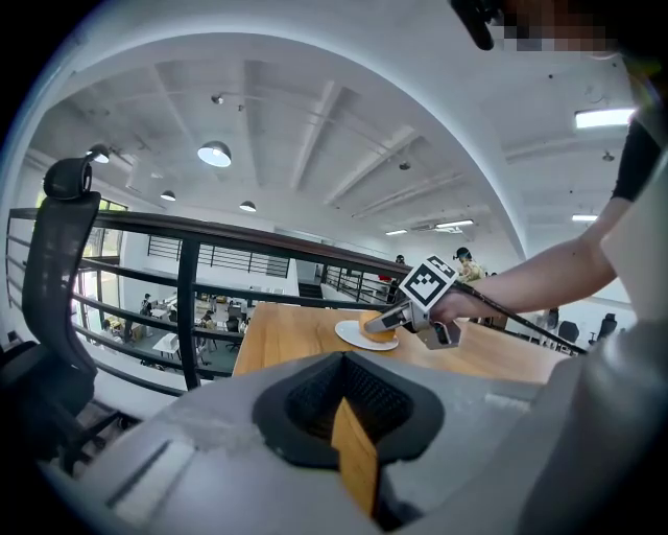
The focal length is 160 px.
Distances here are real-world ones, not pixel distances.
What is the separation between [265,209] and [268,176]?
54.92 inches

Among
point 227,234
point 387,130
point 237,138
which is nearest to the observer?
point 227,234

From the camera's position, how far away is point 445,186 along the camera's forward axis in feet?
10.939

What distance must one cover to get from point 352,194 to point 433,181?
9.275 feet

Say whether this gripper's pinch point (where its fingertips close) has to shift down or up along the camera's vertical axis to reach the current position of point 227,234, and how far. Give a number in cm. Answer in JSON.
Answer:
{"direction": "up", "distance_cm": 17.8}

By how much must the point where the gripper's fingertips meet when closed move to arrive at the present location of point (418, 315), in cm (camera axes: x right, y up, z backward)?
(14.3, -2.9, -16.2)

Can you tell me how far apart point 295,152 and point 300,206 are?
9.242 ft

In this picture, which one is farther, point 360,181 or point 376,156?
point 360,181

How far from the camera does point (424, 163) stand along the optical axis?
115.05 inches

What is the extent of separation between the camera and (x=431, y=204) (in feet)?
14.475

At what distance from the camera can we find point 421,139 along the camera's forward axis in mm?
2291

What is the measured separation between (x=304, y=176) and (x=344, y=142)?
2.144 m

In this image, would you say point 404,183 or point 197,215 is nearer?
point 404,183

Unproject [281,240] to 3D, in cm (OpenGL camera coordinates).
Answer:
(-20.1, 10.9, -53.6)

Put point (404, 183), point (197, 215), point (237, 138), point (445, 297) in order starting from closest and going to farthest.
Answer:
point (445, 297)
point (237, 138)
point (404, 183)
point (197, 215)

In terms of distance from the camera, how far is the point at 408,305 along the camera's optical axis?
11.62 inches

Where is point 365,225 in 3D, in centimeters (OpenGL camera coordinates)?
(139.5, 231.9, -761.0)

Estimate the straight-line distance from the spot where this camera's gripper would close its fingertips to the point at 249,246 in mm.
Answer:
526

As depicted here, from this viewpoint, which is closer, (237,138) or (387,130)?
(387,130)

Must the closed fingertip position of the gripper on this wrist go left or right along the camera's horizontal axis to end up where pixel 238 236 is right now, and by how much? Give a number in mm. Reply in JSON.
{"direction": "left", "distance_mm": 345}

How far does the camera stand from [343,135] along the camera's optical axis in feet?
9.152

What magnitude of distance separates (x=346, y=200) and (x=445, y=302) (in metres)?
6.341

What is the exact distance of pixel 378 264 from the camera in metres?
0.722

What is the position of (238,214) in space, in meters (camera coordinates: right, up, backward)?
(-4.006, 2.293, -5.525)

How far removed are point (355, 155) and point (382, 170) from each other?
2.692 feet

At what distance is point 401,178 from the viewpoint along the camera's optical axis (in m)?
3.753

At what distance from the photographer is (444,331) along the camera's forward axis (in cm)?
26.8
